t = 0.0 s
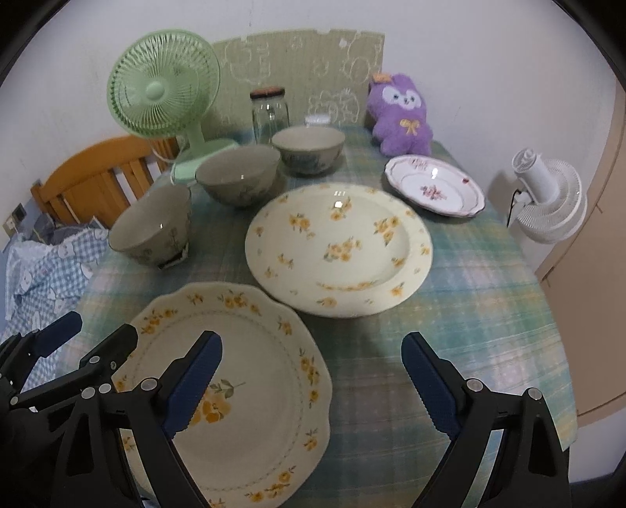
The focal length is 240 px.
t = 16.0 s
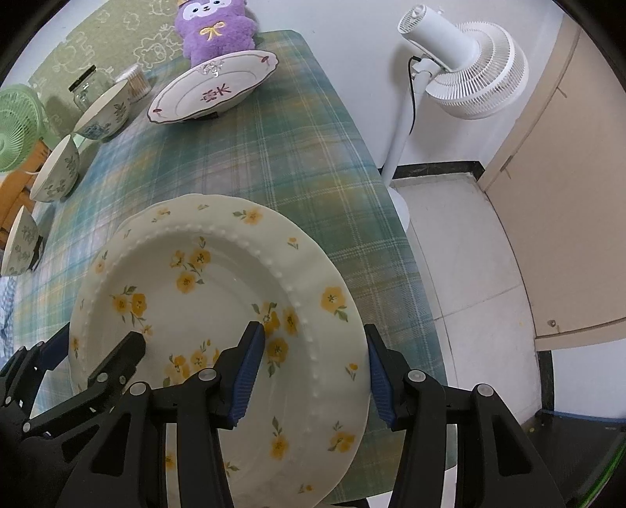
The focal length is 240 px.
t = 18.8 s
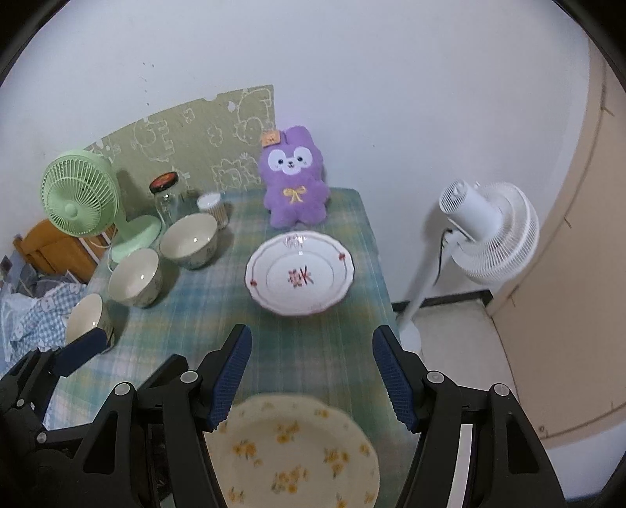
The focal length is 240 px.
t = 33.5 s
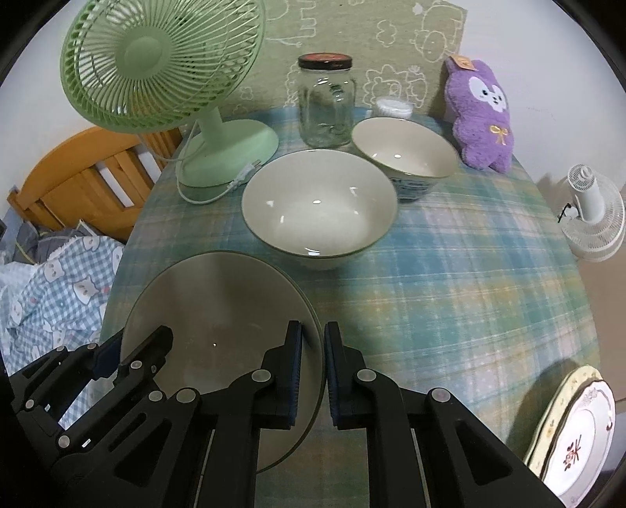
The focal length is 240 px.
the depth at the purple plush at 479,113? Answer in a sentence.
The z-distance from the camera to the purple plush at 479,113 is 0.252 meters.
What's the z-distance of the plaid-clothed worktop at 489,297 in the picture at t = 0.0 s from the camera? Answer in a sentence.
The depth of the plaid-clothed worktop at 489,297 in the picture at t = 0.0 s is 0.230 meters.
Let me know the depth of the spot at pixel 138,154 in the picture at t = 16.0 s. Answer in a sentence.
Looking through the camera, the spot at pixel 138,154 in the picture at t = 16.0 s is about 0.222 meters away.
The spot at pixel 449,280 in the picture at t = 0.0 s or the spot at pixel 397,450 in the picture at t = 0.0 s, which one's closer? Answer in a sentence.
Between the spot at pixel 397,450 in the picture at t = 0.0 s and the spot at pixel 449,280 in the picture at t = 0.0 s, the lens is nearest to the spot at pixel 397,450 in the picture at t = 0.0 s.
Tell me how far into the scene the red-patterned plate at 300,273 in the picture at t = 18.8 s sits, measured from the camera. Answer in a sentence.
The photo places the red-patterned plate at 300,273 in the picture at t = 18.8 s at a depth of 0.412 meters.
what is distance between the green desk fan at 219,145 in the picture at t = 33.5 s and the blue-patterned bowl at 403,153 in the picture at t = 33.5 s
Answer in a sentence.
The green desk fan at 219,145 in the picture at t = 33.5 s and the blue-patterned bowl at 403,153 in the picture at t = 33.5 s sit about 0.259 meters from each other.
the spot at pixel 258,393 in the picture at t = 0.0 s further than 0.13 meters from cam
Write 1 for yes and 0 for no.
1
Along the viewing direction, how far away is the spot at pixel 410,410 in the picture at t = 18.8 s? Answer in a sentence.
The camera sees the spot at pixel 410,410 in the picture at t = 18.8 s at a depth of 0.066 meters.
